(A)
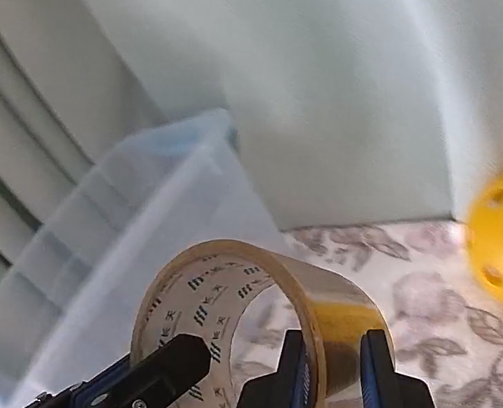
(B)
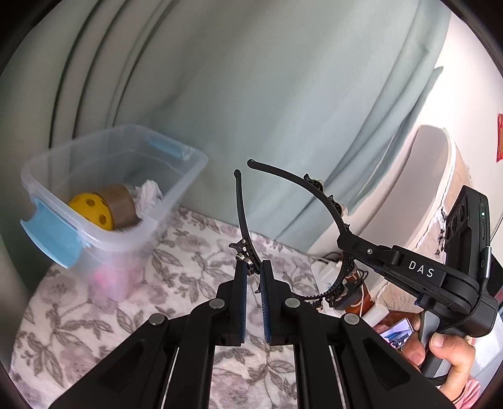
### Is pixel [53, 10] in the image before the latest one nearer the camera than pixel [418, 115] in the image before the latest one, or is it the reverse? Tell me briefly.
That's pixel [418, 115] in the image before the latest one.

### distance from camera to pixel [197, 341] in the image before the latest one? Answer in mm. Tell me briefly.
It's about 148 millimetres away.

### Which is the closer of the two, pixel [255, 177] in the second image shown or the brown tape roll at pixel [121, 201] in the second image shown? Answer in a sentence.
The brown tape roll at pixel [121, 201] in the second image shown is nearer the lens.

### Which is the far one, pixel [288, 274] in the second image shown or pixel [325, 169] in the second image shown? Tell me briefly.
Pixel [288, 274] in the second image shown, by depth.

